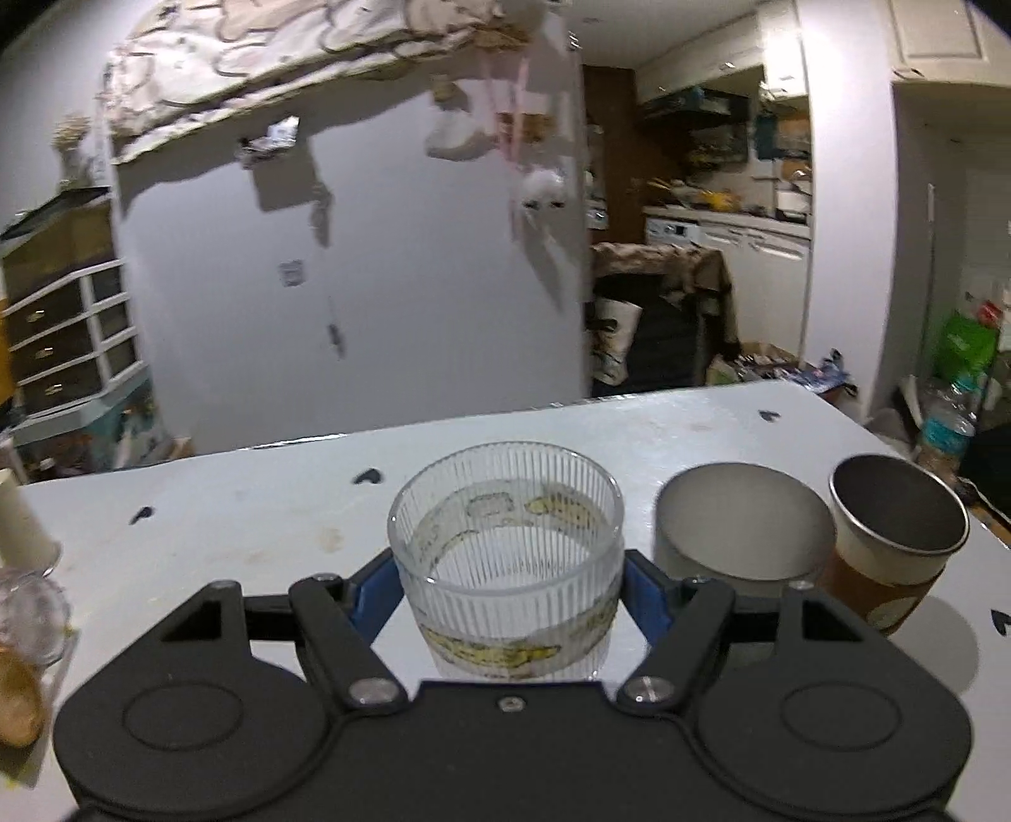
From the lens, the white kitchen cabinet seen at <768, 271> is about one hundred seventy-four centimetres away.
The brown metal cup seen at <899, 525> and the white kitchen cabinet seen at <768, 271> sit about one hundred ninety-six centimetres from each other.
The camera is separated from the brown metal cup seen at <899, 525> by eighteen centimetres.
